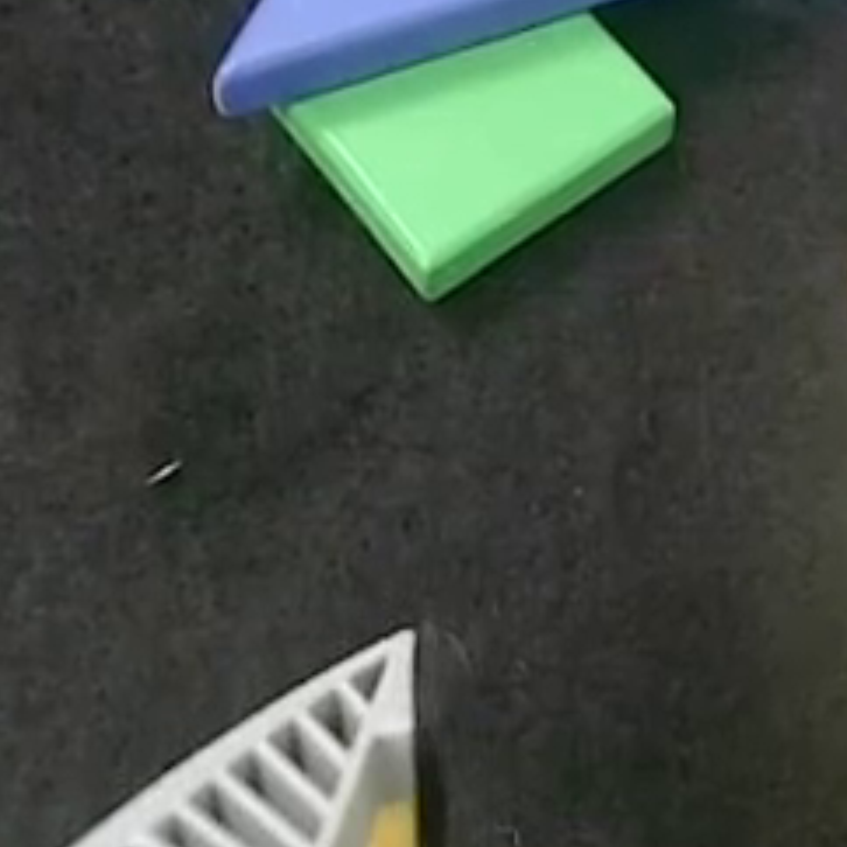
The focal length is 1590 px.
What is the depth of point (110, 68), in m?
0.190
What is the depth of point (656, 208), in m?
0.181
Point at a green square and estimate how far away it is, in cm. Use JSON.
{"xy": [470, 148], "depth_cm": 17.4}
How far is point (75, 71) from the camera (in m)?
0.190
